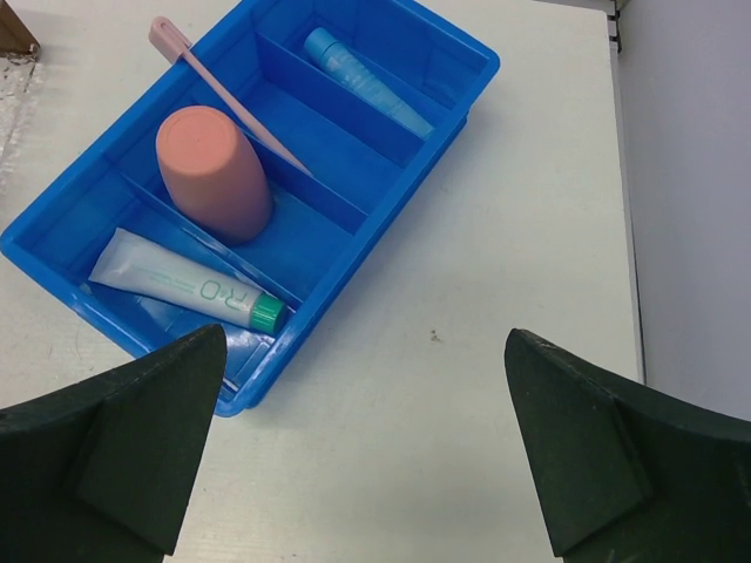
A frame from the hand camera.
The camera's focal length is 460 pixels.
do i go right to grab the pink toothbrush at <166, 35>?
no
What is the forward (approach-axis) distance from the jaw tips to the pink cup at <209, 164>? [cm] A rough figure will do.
17 centimetres
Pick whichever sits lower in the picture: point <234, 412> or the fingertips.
point <234, 412>
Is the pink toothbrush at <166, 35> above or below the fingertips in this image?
above
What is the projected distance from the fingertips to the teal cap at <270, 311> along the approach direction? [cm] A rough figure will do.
13 centimetres
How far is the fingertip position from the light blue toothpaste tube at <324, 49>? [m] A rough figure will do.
0.36 metres
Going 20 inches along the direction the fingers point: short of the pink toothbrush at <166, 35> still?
no
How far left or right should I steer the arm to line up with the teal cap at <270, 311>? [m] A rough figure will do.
left 0.08 metres
